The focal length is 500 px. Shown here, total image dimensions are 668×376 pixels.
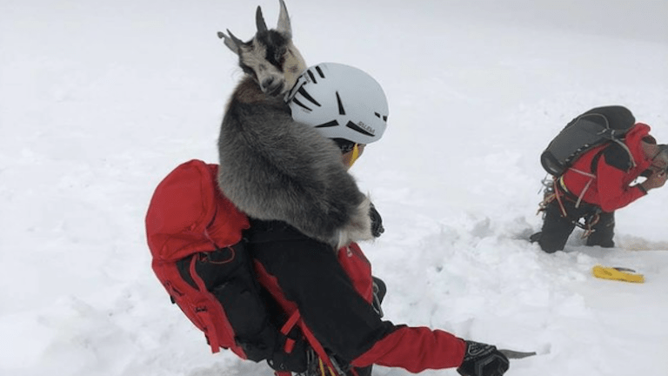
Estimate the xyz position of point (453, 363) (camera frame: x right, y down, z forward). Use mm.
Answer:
(597, 875, 2494)

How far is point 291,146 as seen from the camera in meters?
2.09

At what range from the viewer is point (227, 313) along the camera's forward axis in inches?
92.4

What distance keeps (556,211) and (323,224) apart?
4521 mm

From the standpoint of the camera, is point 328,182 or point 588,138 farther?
point 588,138

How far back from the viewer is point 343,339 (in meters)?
2.21

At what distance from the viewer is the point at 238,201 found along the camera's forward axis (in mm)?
2188

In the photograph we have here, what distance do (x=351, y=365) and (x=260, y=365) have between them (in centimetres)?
121

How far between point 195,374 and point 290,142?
7.47 feet

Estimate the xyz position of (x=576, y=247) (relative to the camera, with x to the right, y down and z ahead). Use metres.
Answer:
(2.84, 0.70, 5.85)

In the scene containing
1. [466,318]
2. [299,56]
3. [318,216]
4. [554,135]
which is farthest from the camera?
[554,135]

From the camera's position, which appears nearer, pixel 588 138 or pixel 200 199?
pixel 200 199

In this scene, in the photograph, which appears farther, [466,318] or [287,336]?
[466,318]

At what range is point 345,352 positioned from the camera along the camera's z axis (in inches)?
88.6

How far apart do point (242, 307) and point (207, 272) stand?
234 mm

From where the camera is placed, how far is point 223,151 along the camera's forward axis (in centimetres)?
222

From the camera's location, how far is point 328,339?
2234 millimetres

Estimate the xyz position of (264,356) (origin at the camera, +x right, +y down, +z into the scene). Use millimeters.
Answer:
(-349, 848, 2520)

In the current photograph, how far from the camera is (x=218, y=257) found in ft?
7.43

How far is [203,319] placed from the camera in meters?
2.43

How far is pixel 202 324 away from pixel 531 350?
7.82ft

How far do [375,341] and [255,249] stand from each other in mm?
698

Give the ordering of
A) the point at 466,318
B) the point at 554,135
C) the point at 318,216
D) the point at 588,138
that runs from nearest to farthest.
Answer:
the point at 318,216 → the point at 466,318 → the point at 588,138 → the point at 554,135
